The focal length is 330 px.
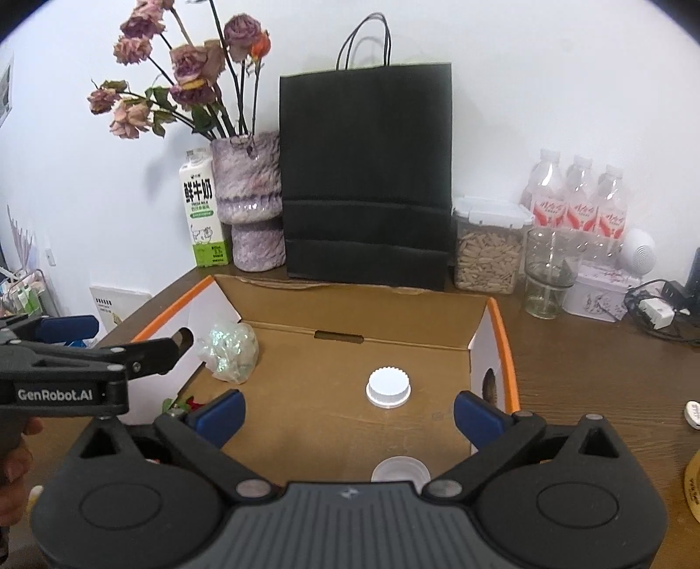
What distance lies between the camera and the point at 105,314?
40.00 inches

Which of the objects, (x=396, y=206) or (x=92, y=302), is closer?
(x=396, y=206)

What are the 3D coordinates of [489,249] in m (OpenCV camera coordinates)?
(0.195, -0.094, 0.423)

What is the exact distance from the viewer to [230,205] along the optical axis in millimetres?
484

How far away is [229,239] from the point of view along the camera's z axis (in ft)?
1.94

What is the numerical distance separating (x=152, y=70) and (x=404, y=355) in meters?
0.82

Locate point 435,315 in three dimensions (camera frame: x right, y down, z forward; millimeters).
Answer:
(88, -1, 335)

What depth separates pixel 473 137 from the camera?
0.44 metres

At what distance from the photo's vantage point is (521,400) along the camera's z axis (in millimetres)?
280

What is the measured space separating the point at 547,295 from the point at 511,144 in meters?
0.25

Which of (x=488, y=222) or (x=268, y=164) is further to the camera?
(x=268, y=164)

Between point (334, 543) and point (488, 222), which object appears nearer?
point (334, 543)

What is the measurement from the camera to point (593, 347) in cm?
33.5

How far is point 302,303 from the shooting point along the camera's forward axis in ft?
1.22

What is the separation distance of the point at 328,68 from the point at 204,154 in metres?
0.27

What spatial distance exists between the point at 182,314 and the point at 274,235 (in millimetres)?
261

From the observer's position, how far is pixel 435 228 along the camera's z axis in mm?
425
